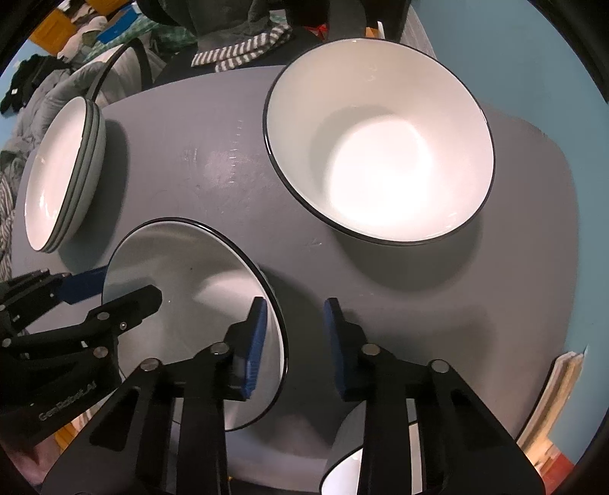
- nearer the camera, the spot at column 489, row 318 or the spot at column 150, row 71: The spot at column 489, row 318.
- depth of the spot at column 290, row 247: 16.4 centimetres.
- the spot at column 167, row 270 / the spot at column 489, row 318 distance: 25.6 centimetres.
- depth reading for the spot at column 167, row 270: 14.3 centimetres.
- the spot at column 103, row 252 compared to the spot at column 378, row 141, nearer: The spot at column 378, row 141.
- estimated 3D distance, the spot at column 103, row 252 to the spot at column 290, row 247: 19.6 centimetres.
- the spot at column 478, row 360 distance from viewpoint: 14.0 centimetres.
